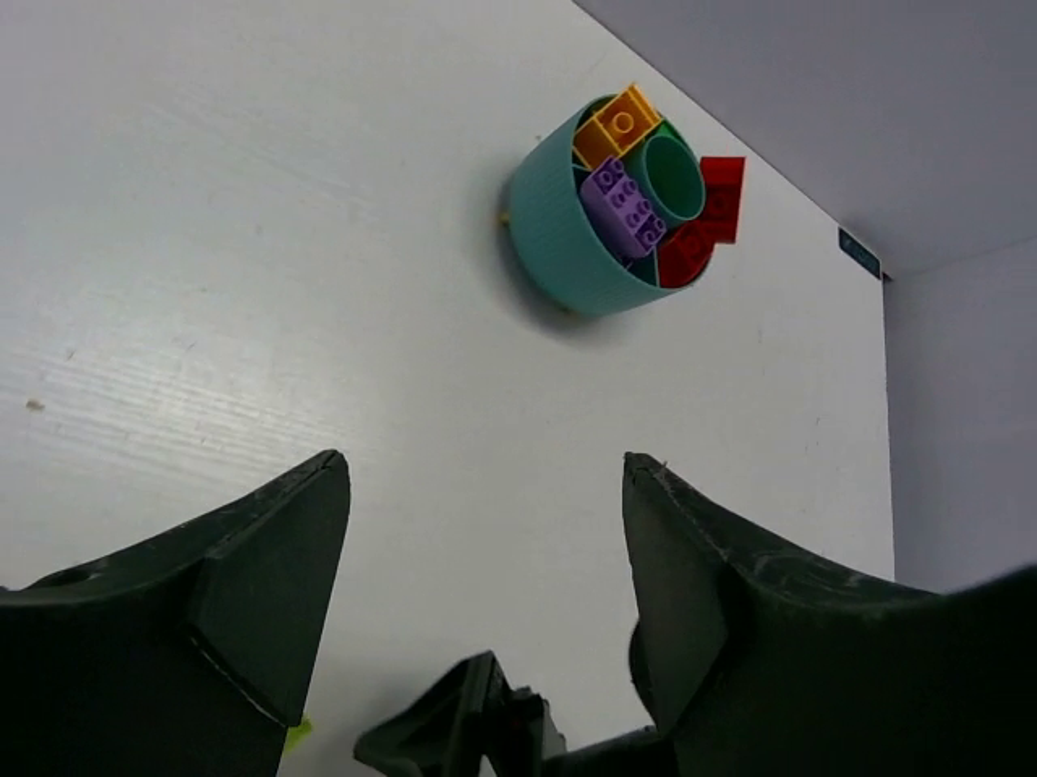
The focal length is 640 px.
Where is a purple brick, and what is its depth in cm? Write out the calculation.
Location: (624, 219)
Edges: (591, 174), (648, 251)
Apparent span = sqrt((648 - 591)**2 + (251 - 174)**2) = 96 px
Actual span ~ 6.1 cm
Depth = focal length * actual span / apparent span = 640 * 6.1 / 96 = 40.7 cm
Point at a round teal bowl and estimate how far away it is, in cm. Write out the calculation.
Location: (559, 250)
Edges: (549, 135), (612, 312)
Apparent span = sqrt((612 - 549)**2 + (312 - 135)**2) = 188 px
Actual span ~ 13.4 cm
Depth = focal length * actual span / apparent span = 640 * 13.4 / 188 = 45.6 cm
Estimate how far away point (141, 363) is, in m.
0.34
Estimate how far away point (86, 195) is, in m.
0.34
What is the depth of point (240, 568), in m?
0.09
